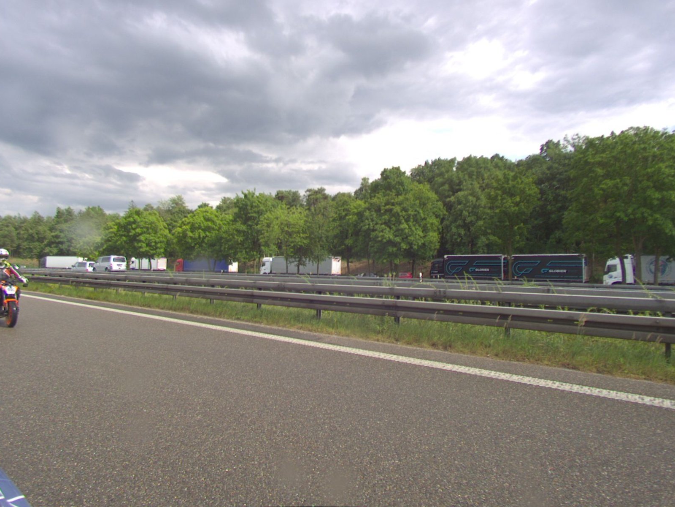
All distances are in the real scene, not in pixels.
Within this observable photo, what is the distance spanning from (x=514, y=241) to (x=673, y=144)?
1337cm

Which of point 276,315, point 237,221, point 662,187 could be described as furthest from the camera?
point 237,221

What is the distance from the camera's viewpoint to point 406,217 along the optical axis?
40223 mm

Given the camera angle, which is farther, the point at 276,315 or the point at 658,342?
the point at 276,315

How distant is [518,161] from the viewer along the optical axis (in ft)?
246

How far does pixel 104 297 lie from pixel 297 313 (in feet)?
28.9

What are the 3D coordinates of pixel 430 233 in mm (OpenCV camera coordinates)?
(9702, -2039, 44829)

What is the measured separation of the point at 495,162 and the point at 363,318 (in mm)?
69454

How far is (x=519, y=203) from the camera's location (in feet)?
125

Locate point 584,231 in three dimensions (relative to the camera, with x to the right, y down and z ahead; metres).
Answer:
(20.83, -1.80, 36.73)

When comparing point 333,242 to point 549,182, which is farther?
point 549,182

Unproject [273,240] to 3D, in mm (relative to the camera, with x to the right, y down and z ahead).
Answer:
(-7900, -1583, 50963)

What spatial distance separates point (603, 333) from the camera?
5810 millimetres

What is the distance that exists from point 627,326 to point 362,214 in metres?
37.5

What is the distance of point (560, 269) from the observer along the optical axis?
49.3 meters

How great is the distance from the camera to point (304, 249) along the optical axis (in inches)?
2231

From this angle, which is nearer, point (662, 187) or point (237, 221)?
point (662, 187)

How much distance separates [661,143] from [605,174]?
4197 mm

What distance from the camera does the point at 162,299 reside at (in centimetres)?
1290

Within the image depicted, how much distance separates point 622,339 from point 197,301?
9.75 metres

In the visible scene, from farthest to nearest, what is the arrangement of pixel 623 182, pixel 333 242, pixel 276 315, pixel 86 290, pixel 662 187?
pixel 333 242 > pixel 662 187 > pixel 623 182 > pixel 86 290 > pixel 276 315

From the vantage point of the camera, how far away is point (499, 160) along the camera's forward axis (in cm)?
7844

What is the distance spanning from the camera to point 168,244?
7192 centimetres
